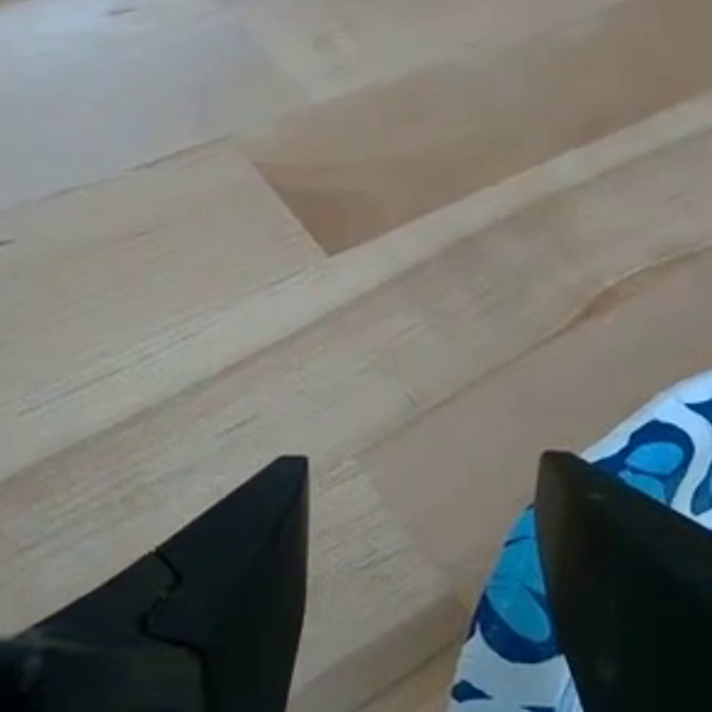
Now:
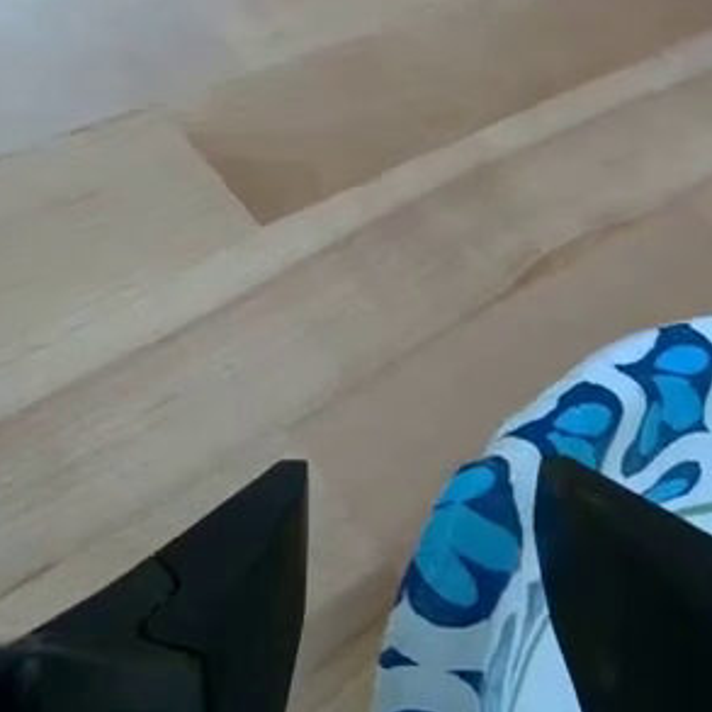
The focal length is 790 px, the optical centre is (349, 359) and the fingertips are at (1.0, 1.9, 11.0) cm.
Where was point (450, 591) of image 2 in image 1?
[523, 627]
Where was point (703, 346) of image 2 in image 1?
out of view
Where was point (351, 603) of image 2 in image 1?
[414, 633]
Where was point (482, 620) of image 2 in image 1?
[554, 657]
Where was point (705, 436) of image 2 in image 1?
out of view
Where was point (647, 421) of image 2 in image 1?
out of view
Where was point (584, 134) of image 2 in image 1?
[647, 167]
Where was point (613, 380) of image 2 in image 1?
[684, 418]
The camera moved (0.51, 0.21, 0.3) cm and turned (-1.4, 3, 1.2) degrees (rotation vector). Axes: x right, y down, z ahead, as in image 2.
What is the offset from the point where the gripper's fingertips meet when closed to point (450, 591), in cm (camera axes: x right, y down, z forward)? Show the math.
Match in image 1: (523, 627)
Lens distortion: small
Corrected for the turn = (523, 627) rotated by (1.4, -3, -1.2) degrees = (484, 600)
Disparity in x = 484 − 450 = 34 px
Pixels from centre = 484 − 349 = 135 px
Depth = (focal length × move right − pixels from centre × move ahead) ÷ disparity = (790 × 0.51 − 135 × 0.3) ÷ 34 = (402.9 − 40.5) ÷ 34 = 362.4 ÷ 34 = 10.7 cm
Right of the camera = (x − centre x) × depth ÷ focal length = (450 − 349) × 10.7 ÷ 790 = 1.4 cm
Down from the camera = (y − centre y) × depth ÷ focal length = (591 − 359) × 10.7 ÷ 790 = 3.1 cm
Offset = (right, down, depth) − fingertips = (1.4, 3.1, 10.7) − (1.0, 1.9, 11.0) = (0.4, 1.2, -0.3) cm
Between the fingers? maybe
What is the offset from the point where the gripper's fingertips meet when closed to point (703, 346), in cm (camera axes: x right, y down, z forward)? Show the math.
Match in image 1: out of view, so can't triangulate
Estimated depth ≈ 13.9 cm
Right of the camera = (x − centre x) × depth ÷ focal length = (703 − 349) × 13.9 ÷ 790 = 6.2 cm
Down from the camera = (y − centre y) × depth ÷ focal length = (346 − 359) × 13.9 ÷ 790 = -0.2 cm
Offset = (right, down, depth) − fingertips = (6.2, -0.2, 13.9) − (1.0, 1.9, 11.0) = (5.2, -2.1, 2.9) cm
Between the fingers? no
